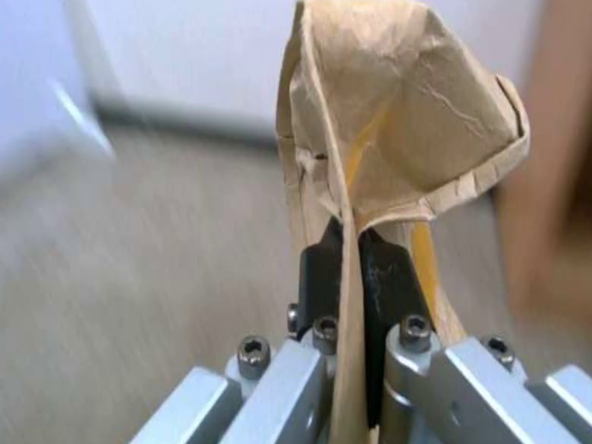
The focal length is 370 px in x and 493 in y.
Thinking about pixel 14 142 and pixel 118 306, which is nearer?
pixel 118 306

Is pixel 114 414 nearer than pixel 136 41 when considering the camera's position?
Yes

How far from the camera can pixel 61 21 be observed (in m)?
1.01

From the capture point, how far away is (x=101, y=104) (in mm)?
1125

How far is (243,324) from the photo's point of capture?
570 mm

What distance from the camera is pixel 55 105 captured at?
3.344 feet

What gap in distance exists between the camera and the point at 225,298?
0.61 m

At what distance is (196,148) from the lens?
97.8 centimetres

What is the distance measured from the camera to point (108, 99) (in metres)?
1.10

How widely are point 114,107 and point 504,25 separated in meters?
1.01

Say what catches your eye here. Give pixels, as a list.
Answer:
- bag [398, 109]

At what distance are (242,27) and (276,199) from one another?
316 millimetres

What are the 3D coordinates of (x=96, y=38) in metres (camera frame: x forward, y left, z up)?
(1.035, 0.533, 0.369)

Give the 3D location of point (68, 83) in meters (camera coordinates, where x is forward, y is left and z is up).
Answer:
(1.047, 0.613, 0.282)

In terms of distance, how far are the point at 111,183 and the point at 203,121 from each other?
0.27m

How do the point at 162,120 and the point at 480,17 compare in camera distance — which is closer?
the point at 480,17

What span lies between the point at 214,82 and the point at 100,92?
387 mm

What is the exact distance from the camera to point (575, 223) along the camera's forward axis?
601mm
